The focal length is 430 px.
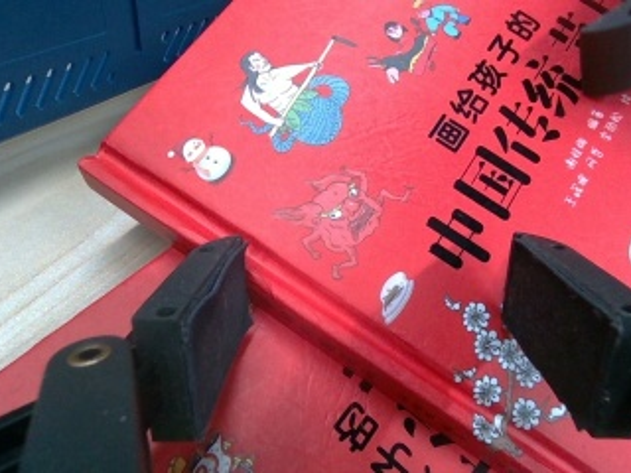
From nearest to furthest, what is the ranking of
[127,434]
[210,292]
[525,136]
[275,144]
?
1. [127,434]
2. [210,292]
3. [275,144]
4. [525,136]

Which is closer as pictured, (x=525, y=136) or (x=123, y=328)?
(x=123, y=328)

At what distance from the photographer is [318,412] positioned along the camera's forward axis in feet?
0.292

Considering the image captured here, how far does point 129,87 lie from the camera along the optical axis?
17.4cm

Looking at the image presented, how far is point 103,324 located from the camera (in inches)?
3.50

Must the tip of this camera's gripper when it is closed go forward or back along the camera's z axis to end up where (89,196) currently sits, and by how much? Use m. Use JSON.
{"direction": "forward", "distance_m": 0.033}

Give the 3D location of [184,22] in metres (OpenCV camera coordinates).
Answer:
(-0.053, -0.086, 0.175)

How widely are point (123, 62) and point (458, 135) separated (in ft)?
0.423

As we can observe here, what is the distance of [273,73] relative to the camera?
0.109 meters

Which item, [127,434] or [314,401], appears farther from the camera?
[314,401]

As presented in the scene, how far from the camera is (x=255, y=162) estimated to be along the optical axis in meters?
0.102

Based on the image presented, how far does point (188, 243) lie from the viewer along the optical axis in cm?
9.6

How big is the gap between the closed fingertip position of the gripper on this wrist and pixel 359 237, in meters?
0.016

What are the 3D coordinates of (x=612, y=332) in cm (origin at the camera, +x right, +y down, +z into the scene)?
(4.4, 1.4, 6.2)

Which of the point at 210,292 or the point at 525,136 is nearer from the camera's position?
the point at 210,292

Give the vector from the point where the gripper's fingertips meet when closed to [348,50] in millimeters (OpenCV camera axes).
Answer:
(-6, -58, 1)

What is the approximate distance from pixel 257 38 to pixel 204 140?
3.3cm

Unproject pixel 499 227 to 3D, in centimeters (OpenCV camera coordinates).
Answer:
(4.6, -0.2, 10.4)

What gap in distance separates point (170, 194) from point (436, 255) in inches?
2.50

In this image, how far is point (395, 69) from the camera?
114 millimetres

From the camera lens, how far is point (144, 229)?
144 millimetres

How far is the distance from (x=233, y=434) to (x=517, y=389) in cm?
6.2

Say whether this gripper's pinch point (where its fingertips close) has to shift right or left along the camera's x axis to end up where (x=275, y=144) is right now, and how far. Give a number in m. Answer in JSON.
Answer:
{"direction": "left", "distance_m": 0.025}

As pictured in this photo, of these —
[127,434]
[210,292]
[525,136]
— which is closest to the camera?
[127,434]

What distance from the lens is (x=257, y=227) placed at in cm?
9.8

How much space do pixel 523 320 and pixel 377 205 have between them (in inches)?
1.59

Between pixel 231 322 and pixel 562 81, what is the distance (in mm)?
127
